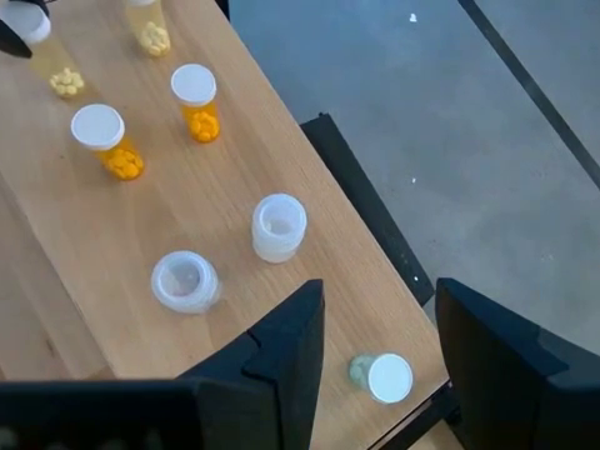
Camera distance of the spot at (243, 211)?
About 0.30 metres.
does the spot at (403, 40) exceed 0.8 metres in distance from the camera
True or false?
True.
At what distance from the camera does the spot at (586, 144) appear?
About 1.56 metres.
